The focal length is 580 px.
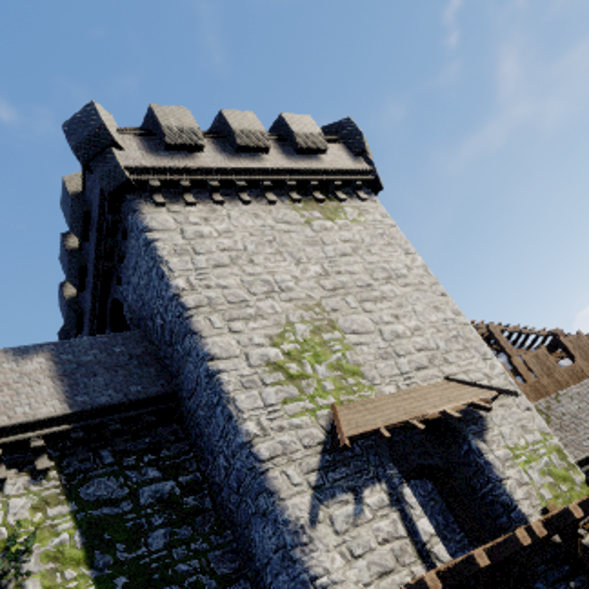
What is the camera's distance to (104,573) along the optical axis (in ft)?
43.3

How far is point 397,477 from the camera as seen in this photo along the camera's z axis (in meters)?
14.1

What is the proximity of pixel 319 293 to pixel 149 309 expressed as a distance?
17.2 ft

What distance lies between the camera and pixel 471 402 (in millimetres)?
16034

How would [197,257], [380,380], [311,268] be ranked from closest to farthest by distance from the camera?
[380,380]
[197,257]
[311,268]

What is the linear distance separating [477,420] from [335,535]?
6323 millimetres

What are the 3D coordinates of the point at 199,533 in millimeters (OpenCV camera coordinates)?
(-2536, 6354, 14634)

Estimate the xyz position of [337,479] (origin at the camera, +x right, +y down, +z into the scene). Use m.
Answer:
(1.05, 4.55, 13.70)

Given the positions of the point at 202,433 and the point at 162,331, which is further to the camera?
the point at 162,331

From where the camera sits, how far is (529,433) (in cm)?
1704

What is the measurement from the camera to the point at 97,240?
20247 millimetres

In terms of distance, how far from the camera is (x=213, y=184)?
20.0 metres

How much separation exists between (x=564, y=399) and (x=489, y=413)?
5.73 metres

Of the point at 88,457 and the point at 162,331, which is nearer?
the point at 88,457

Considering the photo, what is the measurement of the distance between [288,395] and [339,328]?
3327mm

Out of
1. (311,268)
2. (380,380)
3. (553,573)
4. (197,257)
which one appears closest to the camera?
(553,573)

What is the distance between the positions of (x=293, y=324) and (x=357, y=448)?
4255 millimetres

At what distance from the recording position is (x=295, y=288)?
1822 cm

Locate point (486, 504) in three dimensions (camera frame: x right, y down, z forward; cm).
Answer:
(542, 592, 1552)

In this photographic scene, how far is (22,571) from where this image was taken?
12.7 metres

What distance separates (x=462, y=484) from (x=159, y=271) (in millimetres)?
10574

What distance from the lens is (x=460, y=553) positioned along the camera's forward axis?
1864cm

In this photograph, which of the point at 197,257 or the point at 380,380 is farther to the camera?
the point at 197,257
